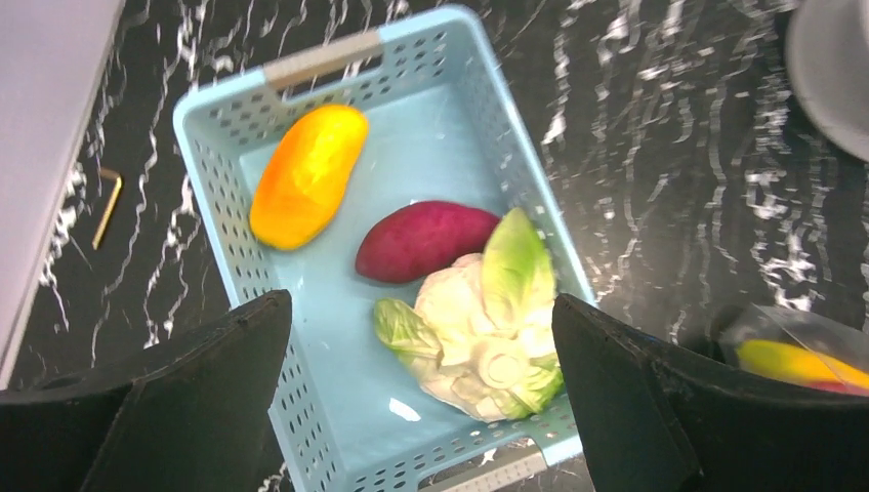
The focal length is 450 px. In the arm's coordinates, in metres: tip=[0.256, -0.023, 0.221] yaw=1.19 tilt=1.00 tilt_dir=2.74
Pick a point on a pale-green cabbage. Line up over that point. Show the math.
Pale-green cabbage: at (471, 343)
Going straight down, the gripper lands at: (414, 305)
Error right in the picture ~ 0.035 m
Error up in the picture ~ -0.024 m
Picture right, in the arm's axes = (cos(yaw), sin(yaw)) = (cos(1.19), sin(1.19)) = (0.372, 0.928)
Picture up, in the arm's axes = (-sin(yaw), cos(yaw)) = (-0.928, 0.372)
Move = error right * picture right + error up * picture up = 0.035 * (0.372, 0.928) + (-0.024) * (-0.928, 0.372) = (0.035, 0.024) m
Goal = tip + move = (0.256, -0.023) + (0.035, 0.024) = (0.291, 0.001) m
Length of the move = sqrt(0.035**2 + 0.024**2) = 0.042 m
Lined up already (within 0.02 m)? 0.042 >= 0.02, so no
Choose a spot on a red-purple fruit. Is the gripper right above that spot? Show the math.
Red-purple fruit: at (432, 231)
Going straight down, the gripper lands at: (414, 305)
Error right in the picture ~ 0.013 m
Error up in the picture ~ 0.051 m
Picture right, in the arm's axes = (cos(yaw), sin(yaw)) = (cos(1.19), sin(1.19)) = (0.372, 0.928)
Picture up, in the arm's axes = (-sin(yaw), cos(yaw)) = (-0.928, 0.372)
Move = error right * picture right + error up * picture up = 0.013 * (0.372, 0.928) + 0.051 * (-0.928, 0.372) = (-0.042, 0.031) m
Goal = tip + move = (0.256, -0.023) + (-0.042, 0.031) = (0.214, 0.008) m
Length of the move = sqrt((-0.042)**2 + 0.031**2) = 0.052 m
Lined up (within 0.02 m)? 0.052 >= 0.02, so no
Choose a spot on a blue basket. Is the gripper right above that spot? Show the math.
Blue basket: at (369, 435)
Going straight down, the gripper lands at: (414, 305)
Error right in the picture ~ -0.034 m
Error up in the picture ~ -0.099 m
Picture right, in the arm's axes = (cos(yaw), sin(yaw)) = (cos(1.19), sin(1.19)) = (0.372, 0.928)
Picture up, in the arm's axes = (-sin(yaw), cos(yaw)) = (-0.928, 0.372)
Move = error right * picture right + error up * picture up = -0.034 * (0.372, 0.928) + (-0.099) * (-0.928, 0.372) = (0.079, -0.068) m
Goal = tip + move = (0.256, -0.023) + (0.079, -0.068) = (0.335, -0.091) m
Length of the move = sqrt(0.079**2 + (-0.068)**2) = 0.104 m
Lined up (within 0.02 m)? 0.104 >= 0.02, so no
